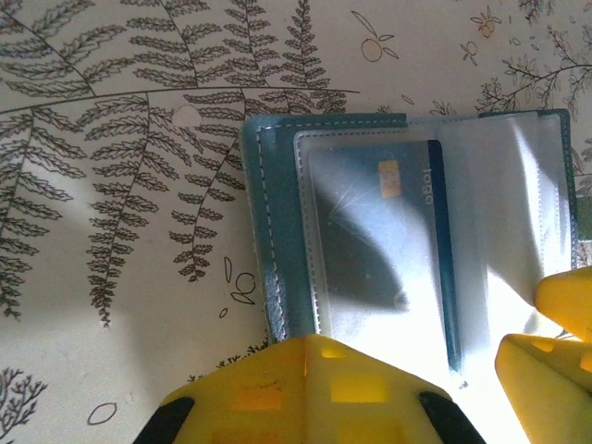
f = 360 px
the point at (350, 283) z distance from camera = 104 millimetres
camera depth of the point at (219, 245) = 97 millimetres
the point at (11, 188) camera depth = 77 millimetres
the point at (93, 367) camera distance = 83 millimetres
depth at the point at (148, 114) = 89 millimetres
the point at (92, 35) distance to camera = 84 millimetres
